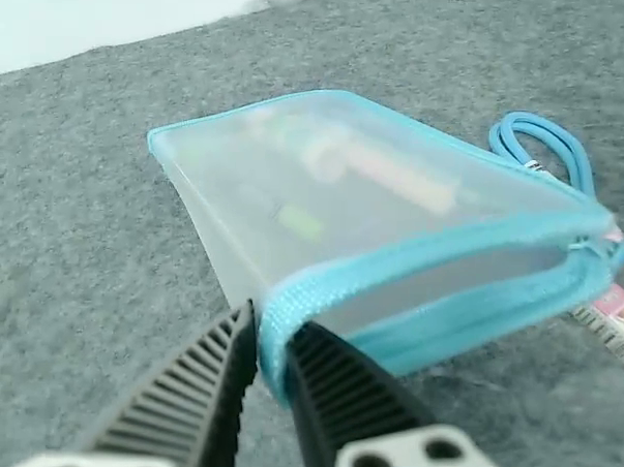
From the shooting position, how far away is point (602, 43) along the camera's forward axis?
303 mm

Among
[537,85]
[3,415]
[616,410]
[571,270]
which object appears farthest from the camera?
[537,85]

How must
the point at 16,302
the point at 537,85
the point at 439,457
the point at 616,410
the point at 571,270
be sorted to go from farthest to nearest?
the point at 537,85, the point at 16,302, the point at 616,410, the point at 571,270, the point at 439,457

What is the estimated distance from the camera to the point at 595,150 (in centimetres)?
25.3

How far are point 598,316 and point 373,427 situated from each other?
0.505 ft

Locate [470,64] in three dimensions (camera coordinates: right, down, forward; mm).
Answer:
(104, -111, 310)

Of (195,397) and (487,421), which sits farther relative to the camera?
(487,421)

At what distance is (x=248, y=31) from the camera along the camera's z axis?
373 mm

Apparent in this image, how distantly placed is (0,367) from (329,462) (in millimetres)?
216

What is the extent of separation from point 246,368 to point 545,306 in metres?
0.091

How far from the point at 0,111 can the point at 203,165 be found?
248mm

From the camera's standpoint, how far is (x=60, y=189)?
29.4cm

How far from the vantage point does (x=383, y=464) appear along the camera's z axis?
2.84 inches

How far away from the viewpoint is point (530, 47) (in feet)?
1.023

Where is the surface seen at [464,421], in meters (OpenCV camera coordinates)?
(0.059, 0.072, 0.181)

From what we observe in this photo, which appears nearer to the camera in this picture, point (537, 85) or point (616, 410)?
point (616, 410)

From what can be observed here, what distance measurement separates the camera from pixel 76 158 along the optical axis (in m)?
0.310

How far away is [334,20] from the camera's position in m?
0.364

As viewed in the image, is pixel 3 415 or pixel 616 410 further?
pixel 3 415

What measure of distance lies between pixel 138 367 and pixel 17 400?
57 millimetres

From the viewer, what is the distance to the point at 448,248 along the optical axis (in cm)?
11.6

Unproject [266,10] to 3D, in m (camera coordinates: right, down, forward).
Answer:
(-0.038, -0.184, 0.387)
